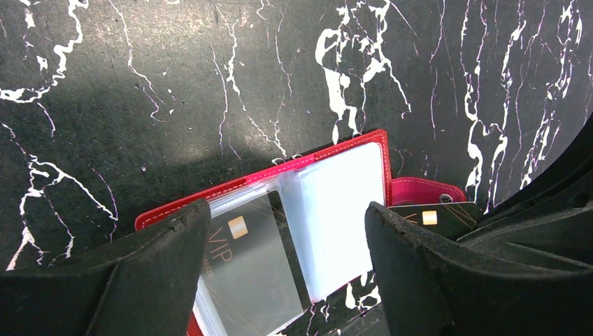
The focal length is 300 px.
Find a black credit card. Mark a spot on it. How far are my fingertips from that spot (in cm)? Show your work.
Where the fingertips would meet: at (286, 207), depth: about 14.9 cm
Black credit card: at (252, 274), depth: about 17.0 cm
Ahead = object depth - fingertip depth = 17.0 - 14.9 = 2.1 cm
Right of the fingertips: about -2.0 cm
Down from the fingertips: about 4.1 cm
Distance = sqrt(ahead^2 + right^2 + down^2) = sqrt(2.1^2 + (-2.0)^2 + 4.1^2) = 5.0 cm
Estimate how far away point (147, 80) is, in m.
0.13
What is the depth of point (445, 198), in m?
0.20
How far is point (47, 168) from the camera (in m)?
0.12
